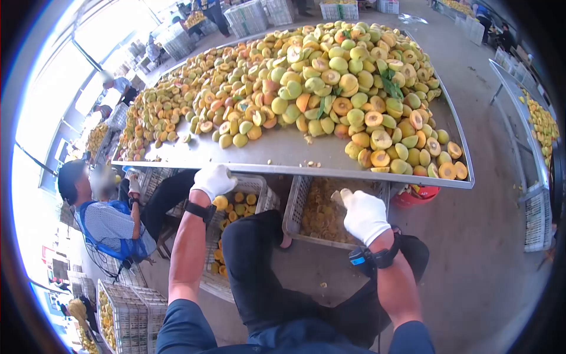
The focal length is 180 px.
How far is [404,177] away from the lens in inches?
15.78

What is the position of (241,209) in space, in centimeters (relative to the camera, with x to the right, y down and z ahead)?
(-25.0, 14.0, 92.5)

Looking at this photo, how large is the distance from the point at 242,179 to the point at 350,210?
1.755ft

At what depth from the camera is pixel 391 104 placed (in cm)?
46.0

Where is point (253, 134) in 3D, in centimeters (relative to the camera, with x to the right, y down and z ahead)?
(-12.8, -17.4, 62.4)

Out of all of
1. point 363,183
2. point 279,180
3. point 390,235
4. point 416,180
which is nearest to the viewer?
point 390,235

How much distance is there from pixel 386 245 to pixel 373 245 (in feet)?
0.079

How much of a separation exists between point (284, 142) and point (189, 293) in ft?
1.714

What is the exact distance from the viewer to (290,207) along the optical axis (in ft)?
2.121

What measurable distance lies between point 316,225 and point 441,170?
1.786ft

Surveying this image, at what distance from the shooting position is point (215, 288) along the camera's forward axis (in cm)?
63.3

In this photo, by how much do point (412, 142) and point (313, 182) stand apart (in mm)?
524

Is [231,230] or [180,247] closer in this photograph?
[180,247]

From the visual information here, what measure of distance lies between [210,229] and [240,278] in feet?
1.771

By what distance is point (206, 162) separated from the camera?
26.60 inches

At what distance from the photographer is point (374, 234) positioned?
291 mm

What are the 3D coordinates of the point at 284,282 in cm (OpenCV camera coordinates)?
(-2.1, 46.3, 75.1)

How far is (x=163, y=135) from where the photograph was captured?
780 millimetres

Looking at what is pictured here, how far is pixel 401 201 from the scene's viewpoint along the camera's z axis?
2.105 ft

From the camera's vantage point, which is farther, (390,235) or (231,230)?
(231,230)

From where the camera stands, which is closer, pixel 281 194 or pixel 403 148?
pixel 403 148

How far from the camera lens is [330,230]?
28.85 inches

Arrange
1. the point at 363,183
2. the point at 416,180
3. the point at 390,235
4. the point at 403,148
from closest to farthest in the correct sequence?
the point at 390,235 → the point at 416,180 → the point at 403,148 → the point at 363,183
